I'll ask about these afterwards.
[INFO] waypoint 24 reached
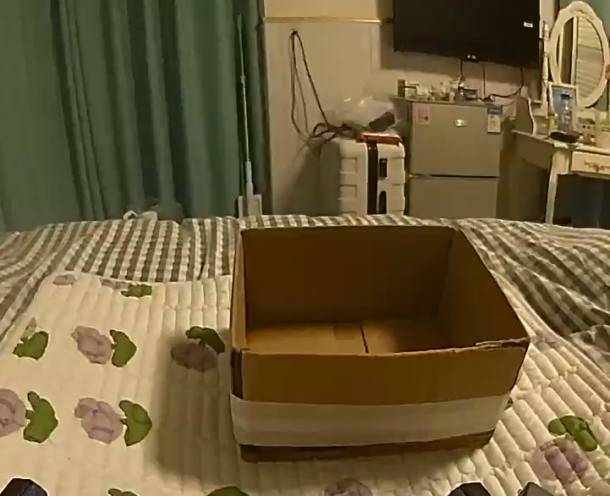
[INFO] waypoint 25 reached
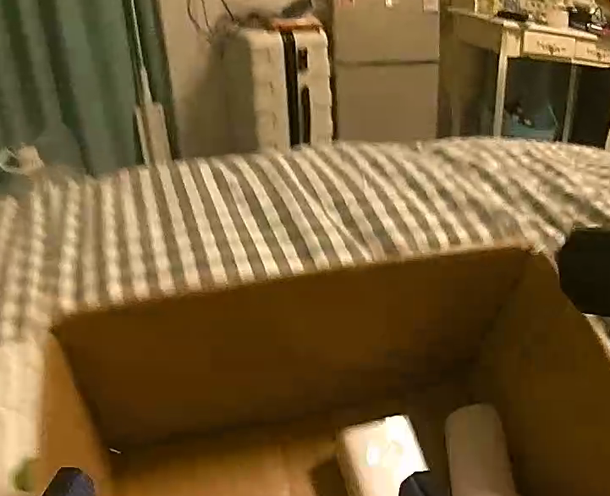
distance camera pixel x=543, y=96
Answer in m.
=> 2.19 meters
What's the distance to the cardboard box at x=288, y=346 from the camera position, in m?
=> 0.23 meters
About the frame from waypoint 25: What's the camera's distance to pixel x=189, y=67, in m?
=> 1.94 meters
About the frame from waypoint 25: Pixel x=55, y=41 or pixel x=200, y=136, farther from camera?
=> Pixel x=200, y=136
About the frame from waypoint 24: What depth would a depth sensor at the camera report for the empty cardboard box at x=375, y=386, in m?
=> 0.35 meters
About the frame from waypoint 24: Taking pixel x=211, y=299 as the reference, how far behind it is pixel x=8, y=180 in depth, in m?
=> 0.99 meters
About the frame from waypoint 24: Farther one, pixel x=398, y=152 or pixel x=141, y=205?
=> Pixel x=141, y=205
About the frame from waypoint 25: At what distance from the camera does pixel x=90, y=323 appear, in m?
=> 0.18 meters
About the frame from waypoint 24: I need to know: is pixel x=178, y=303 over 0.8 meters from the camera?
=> No
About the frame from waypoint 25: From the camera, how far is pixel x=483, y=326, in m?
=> 0.26 meters
